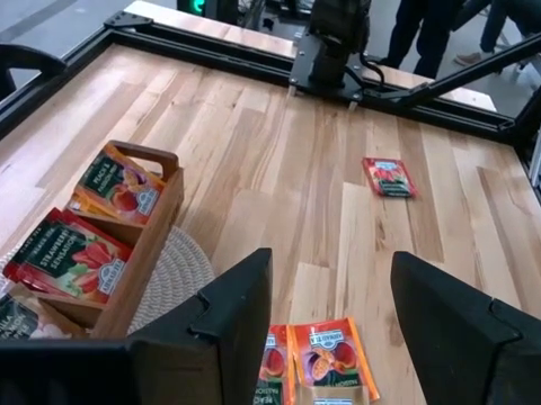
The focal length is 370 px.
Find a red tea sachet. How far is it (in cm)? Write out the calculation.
Pixel: (330, 359)
Edge pixels: (296, 368), (365, 357)
Size in the image = √((365 − 296)² + (368 − 357)²) = 70 px
Real size ≈ 6.6 cm
Depth = focal length × real size ÷ size in the image = 370 × 6.6 ÷ 70 = 34.9 cm
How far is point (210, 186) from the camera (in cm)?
44.0
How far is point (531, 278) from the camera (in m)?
0.45
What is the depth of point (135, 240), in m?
0.32
